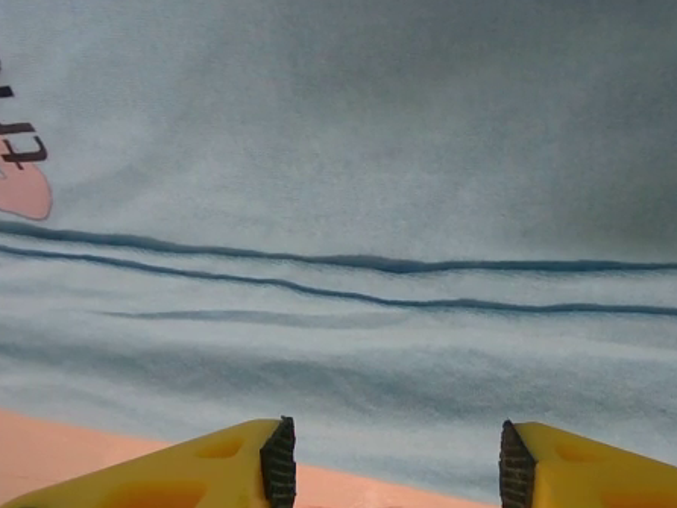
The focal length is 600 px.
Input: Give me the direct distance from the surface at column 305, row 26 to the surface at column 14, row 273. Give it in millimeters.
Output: approx 141 mm
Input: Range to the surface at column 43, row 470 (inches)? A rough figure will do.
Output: About 12 in from the camera.
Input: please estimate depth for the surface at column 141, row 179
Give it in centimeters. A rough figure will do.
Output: It's roughly 15 cm from the lens.
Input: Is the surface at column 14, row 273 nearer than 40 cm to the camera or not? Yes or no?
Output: Yes.
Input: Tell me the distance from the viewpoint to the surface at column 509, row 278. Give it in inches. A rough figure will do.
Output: Around 5 in.
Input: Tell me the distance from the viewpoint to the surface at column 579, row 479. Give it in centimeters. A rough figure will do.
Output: The camera is 7 cm from the surface at column 579, row 479.
